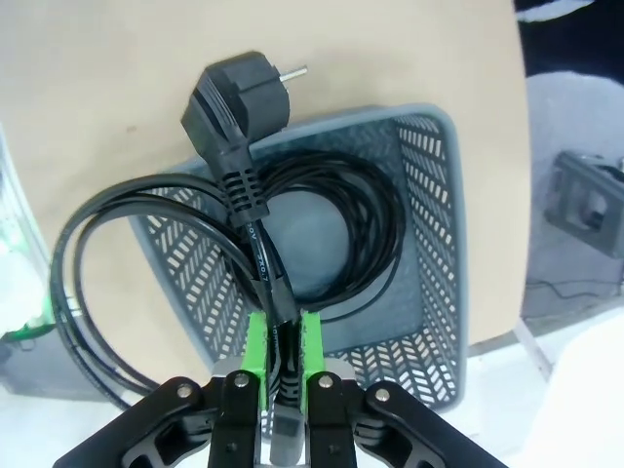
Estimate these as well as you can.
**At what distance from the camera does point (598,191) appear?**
Estimated at 0.997 m.

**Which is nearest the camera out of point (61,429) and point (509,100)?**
The nearer one is point (509,100).

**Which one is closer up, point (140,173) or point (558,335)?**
Closer: point (140,173)

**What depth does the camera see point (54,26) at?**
0.253 m, roughly.

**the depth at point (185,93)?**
Looks like 0.301 m.

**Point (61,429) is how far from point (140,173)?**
About 2.187 m, straight-line.

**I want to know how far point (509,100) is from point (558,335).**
Straight line: 1.736 m.

